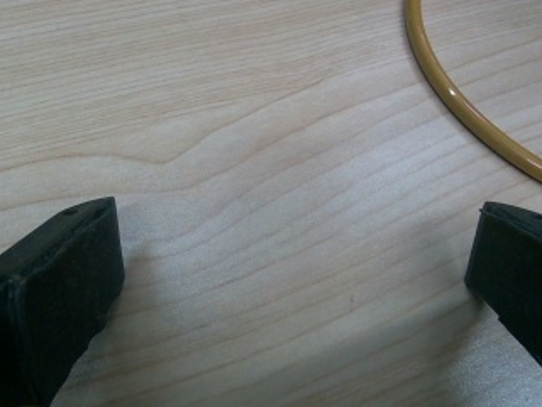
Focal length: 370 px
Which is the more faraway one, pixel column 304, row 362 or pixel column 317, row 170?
It would be pixel column 317, row 170.
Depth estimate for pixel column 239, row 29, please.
Close to 16.2 centimetres.
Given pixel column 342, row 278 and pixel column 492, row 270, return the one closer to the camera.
Pixel column 492, row 270, it seems.
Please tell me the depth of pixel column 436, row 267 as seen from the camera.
12.0 centimetres from the camera.
